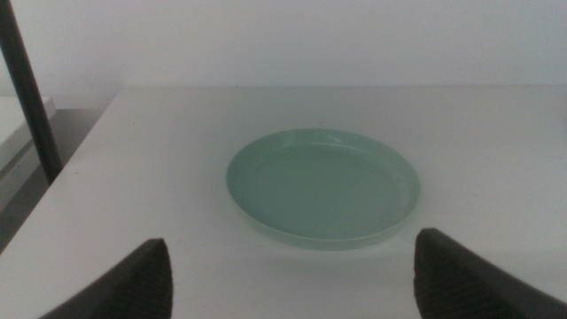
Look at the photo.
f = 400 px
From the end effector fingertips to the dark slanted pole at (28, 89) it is 0.362 meters.
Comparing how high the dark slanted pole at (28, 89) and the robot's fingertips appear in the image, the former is higher.
